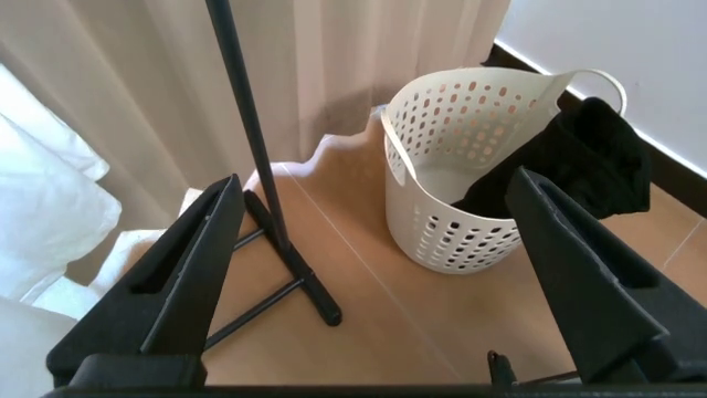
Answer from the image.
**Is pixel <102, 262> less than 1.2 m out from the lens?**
Yep.

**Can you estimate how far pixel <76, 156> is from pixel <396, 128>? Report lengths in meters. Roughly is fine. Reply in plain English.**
The direct distance between pixel <396, 128> and pixel <76, 156> works out to 0.56 m.

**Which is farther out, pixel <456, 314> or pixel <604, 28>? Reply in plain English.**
Comparing pixel <456, 314> with pixel <604, 28>, the object at greater depth is pixel <604, 28>.

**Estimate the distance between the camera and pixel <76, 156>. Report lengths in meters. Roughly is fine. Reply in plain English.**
The camera is separated from pixel <76, 156> by 0.51 m.

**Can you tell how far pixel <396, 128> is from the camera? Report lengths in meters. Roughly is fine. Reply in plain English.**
The distance between the camera and pixel <396, 128> comes out to 0.77 m.

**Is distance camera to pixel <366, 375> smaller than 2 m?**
Yep.

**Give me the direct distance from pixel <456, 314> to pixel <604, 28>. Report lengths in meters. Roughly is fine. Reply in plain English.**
The distance separating pixel <456, 314> and pixel <604, 28> is roughly 0.81 m.

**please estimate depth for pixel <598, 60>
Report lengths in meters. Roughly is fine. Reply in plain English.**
As far as I can tell, pixel <598, 60> is 0.97 m from the camera.

